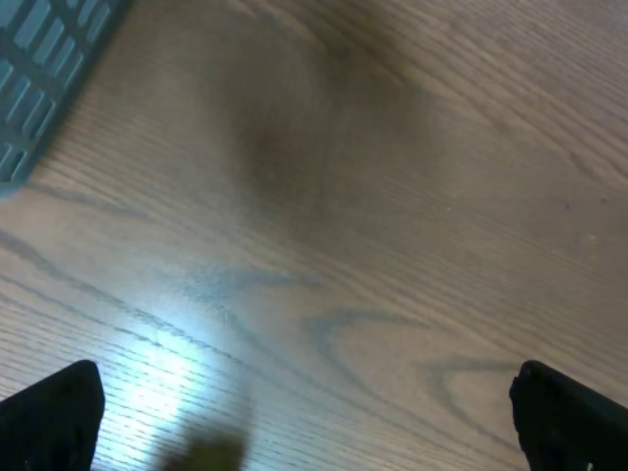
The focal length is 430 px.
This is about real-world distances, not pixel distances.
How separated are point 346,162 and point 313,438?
22.8cm

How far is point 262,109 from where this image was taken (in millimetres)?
342

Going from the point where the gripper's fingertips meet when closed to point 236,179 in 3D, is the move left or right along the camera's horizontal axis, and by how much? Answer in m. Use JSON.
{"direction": "left", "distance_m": 0.059}

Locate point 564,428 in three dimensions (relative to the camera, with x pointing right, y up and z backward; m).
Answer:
(0.044, -0.034, -0.075)

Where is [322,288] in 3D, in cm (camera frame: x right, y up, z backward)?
(0.7, -4.3, -34.8)

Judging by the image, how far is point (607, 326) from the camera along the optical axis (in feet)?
1.292

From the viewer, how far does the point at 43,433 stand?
78 mm

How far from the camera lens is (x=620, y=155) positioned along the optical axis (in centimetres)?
40.0

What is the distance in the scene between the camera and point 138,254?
32.3 centimetres

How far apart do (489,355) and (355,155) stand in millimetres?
210

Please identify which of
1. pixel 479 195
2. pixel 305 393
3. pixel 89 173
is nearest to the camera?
pixel 89 173

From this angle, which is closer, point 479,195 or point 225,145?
point 225,145

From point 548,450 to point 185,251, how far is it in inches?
11.41

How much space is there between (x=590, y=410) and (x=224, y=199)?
0.295m

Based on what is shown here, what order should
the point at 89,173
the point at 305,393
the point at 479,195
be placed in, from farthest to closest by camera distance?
the point at 479,195, the point at 305,393, the point at 89,173

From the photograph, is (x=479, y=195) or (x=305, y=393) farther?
(x=479, y=195)

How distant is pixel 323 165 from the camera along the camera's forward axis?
13.78 inches

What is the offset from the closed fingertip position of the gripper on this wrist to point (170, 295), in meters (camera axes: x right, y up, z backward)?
(-0.108, -0.012, -0.232)

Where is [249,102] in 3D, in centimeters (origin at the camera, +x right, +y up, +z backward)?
(-5.2, 10.7, -34.0)

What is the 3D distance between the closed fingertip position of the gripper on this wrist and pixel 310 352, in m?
0.258

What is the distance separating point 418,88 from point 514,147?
0.103 metres

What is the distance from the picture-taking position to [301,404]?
1.127 ft

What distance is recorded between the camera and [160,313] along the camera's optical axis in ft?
1.068

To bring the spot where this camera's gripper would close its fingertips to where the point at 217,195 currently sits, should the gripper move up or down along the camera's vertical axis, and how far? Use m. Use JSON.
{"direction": "up", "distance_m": 0.065}

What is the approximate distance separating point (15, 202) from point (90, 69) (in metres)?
0.115

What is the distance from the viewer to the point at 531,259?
382 millimetres

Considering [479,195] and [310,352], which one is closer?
[310,352]
